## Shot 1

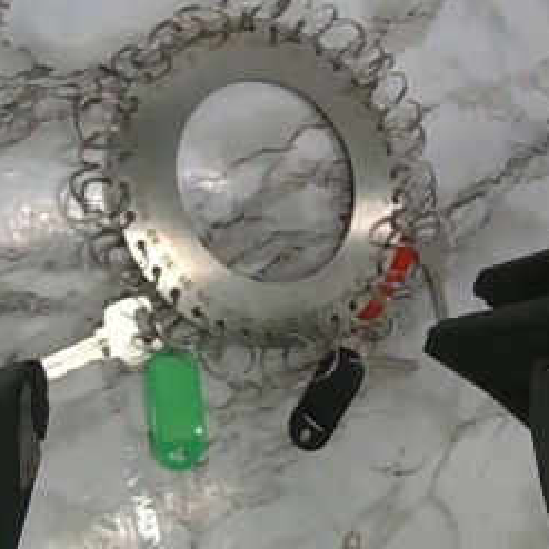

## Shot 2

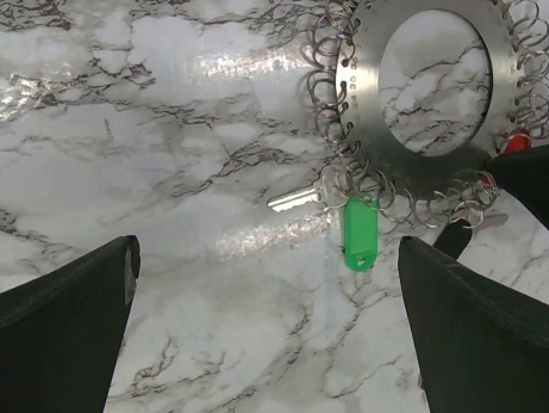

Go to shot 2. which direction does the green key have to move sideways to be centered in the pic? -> Left.
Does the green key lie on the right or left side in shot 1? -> Left.
